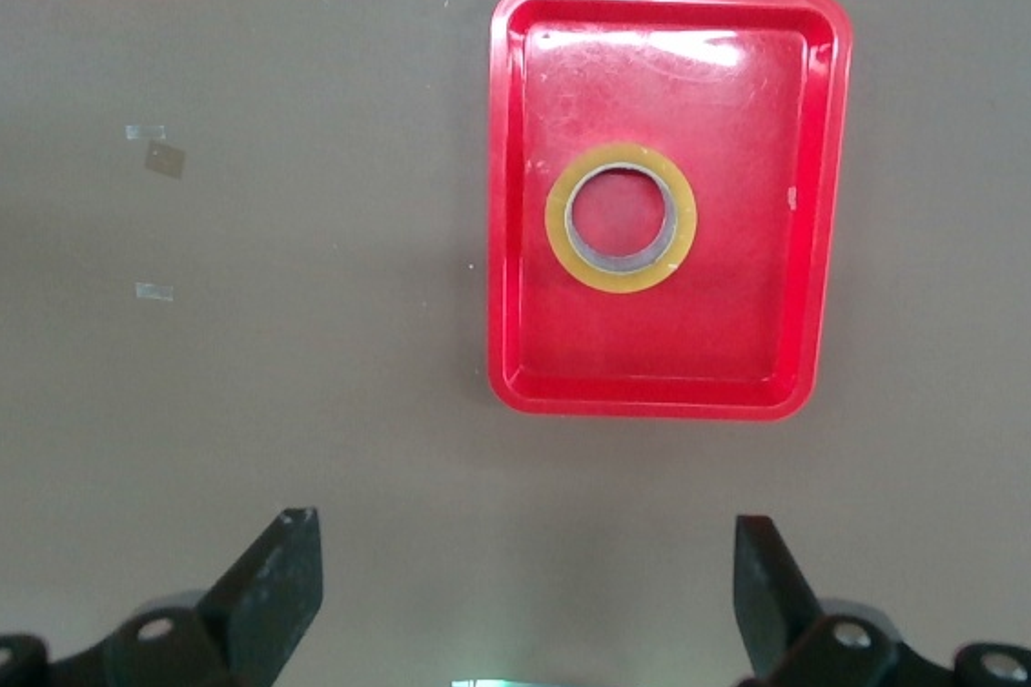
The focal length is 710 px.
What does the tape seen at (631,272) measure across? Answer: about 11.4 cm
If I'm looking through this camera, how far away is the tape seen at (631,272)? Answer: about 52.6 cm
